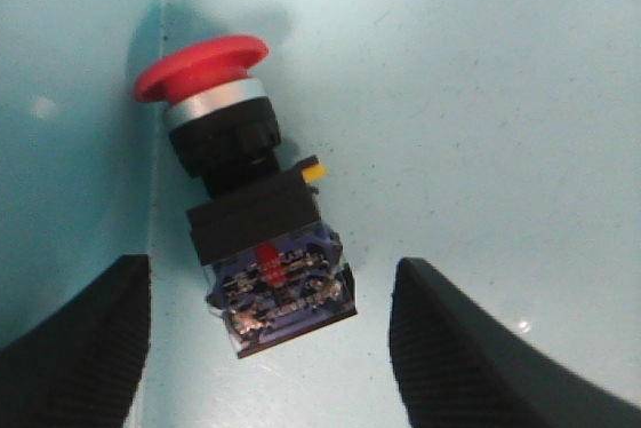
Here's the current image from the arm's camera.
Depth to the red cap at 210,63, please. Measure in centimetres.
14.8 centimetres
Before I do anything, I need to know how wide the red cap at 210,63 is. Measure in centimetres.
1.1 centimetres
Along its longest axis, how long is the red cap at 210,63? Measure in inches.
1.5 inches
